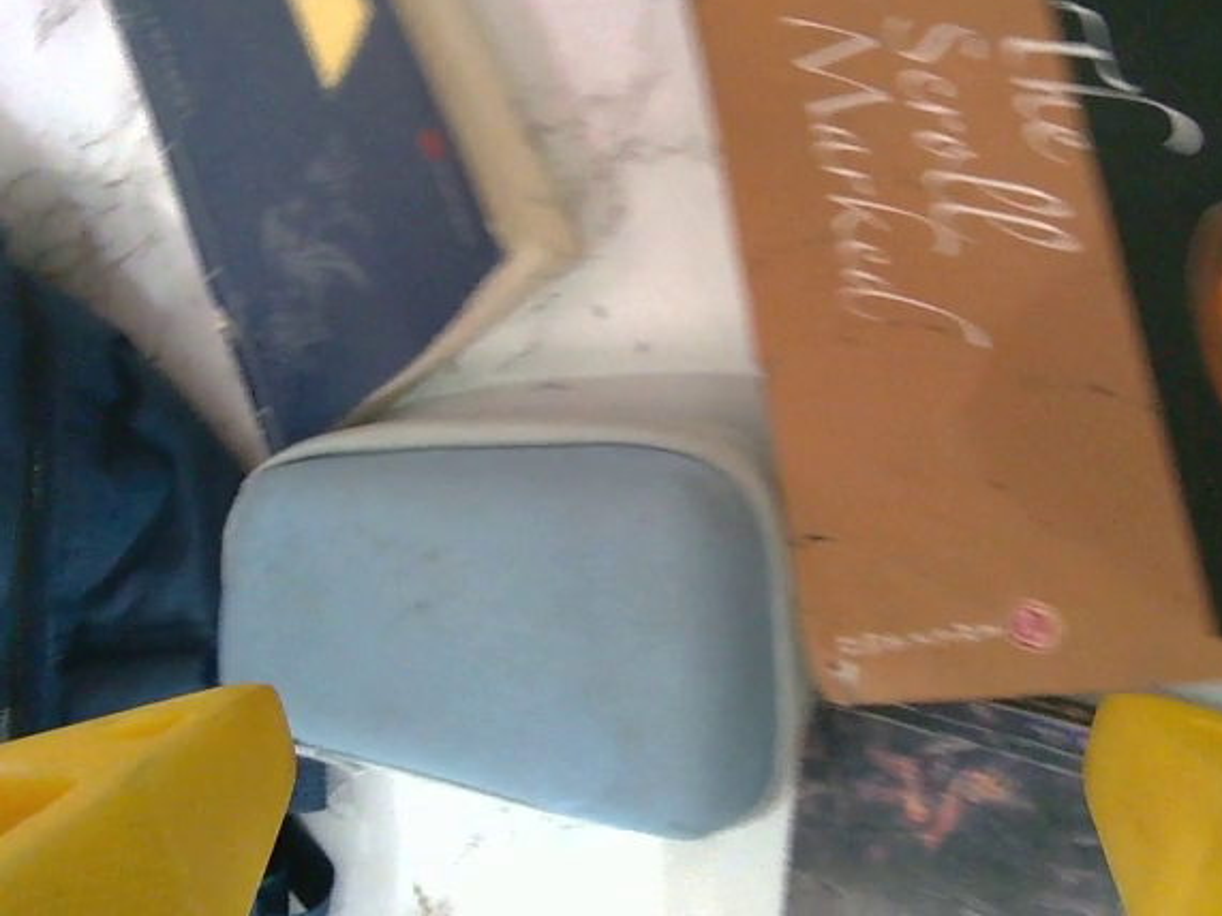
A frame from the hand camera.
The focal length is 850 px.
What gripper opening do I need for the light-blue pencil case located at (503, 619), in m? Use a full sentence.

A grasp on the light-blue pencil case located at (503, 619) requires a jaw opening of about 0.097 m.

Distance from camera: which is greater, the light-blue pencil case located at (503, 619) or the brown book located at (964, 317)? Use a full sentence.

Between the light-blue pencil case located at (503, 619) and the brown book located at (964, 317), the one lying at greater depth is the light-blue pencil case.

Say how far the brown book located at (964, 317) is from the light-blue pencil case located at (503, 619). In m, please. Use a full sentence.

The straight-line distance between the brown book located at (964, 317) and the light-blue pencil case located at (503, 619) is 0.108 m.

